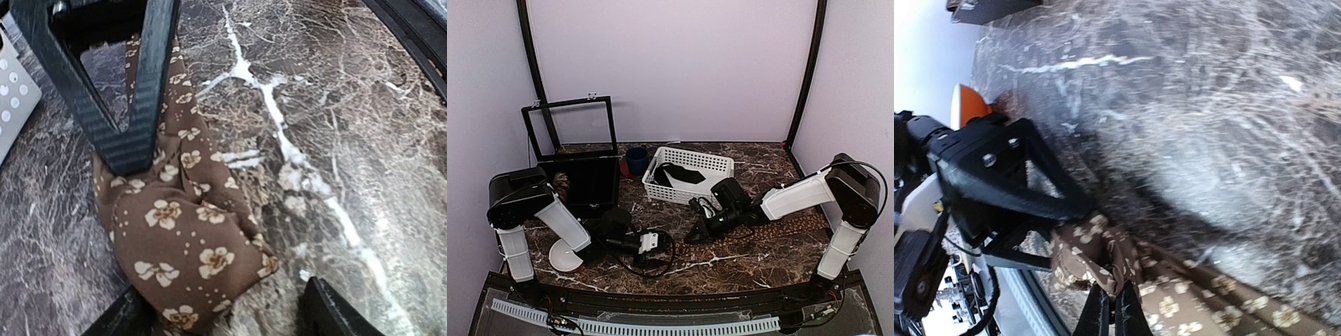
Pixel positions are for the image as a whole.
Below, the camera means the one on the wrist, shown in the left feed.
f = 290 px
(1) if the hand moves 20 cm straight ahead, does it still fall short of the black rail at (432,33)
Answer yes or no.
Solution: no
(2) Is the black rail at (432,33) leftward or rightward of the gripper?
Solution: To reach the black rail at (432,33), the hand has to go right.
